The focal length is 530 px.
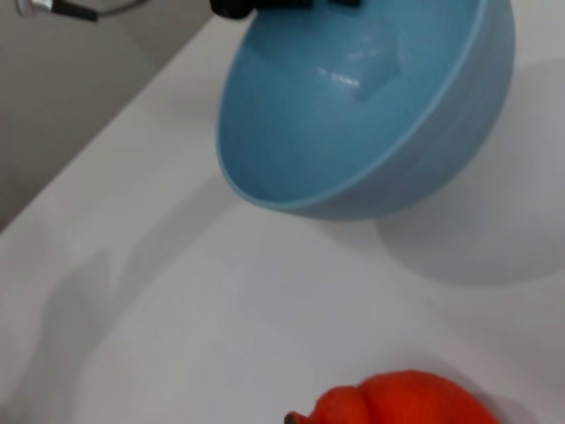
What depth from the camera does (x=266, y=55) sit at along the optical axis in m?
0.363

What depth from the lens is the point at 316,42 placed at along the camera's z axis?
14.36 inches

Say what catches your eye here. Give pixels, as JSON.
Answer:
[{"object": "orange", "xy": [403, 405]}, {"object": "blue bowl", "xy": [371, 123]}]

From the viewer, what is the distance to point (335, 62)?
364 millimetres
